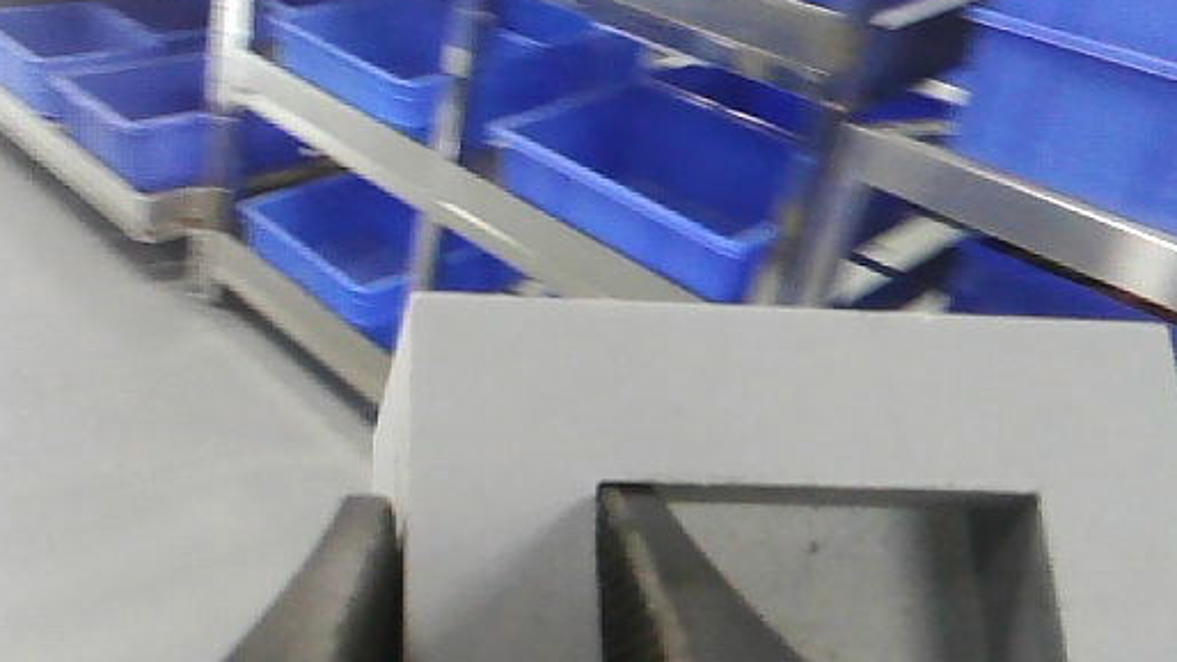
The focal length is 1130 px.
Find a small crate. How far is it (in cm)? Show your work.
Position in the image: (1134, 136)
Opposite edges: (1092, 203), (1134, 53)
Span in pixels = √((1134 - 1092)² + (203 - 53)²) = 156 px
Physical span ≈ 15.7 cm
Distance = focal length × physical span / span in pixels = 1130 × 15.7 / 156 = 113.7 cm
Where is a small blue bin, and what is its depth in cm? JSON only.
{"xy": [106, 35], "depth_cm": 300.3}
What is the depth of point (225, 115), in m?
2.362
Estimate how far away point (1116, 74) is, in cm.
116.9
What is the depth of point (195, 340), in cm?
235.7
